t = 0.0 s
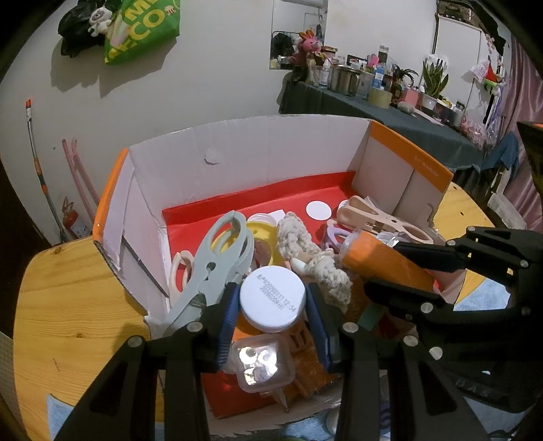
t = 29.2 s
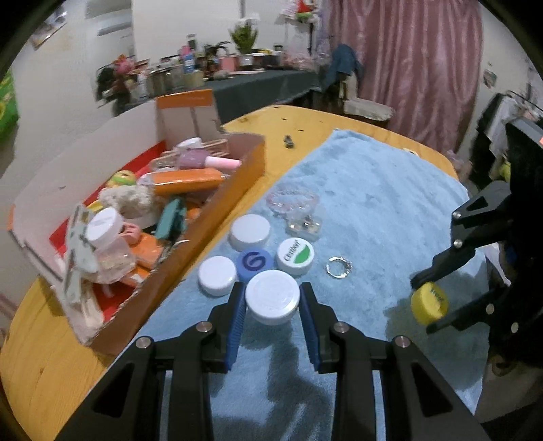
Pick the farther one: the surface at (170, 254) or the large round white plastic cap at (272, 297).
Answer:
surface at (170, 254)
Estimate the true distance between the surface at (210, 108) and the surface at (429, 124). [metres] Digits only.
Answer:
2.550
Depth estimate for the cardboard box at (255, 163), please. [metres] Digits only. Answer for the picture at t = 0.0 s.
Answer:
0.207
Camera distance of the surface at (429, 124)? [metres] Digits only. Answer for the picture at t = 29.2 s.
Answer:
1.599
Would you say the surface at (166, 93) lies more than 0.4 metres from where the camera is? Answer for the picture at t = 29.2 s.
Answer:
Yep.
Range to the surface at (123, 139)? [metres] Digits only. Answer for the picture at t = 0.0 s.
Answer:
0.757
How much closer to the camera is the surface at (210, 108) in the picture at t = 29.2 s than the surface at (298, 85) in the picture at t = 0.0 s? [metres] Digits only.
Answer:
0.534
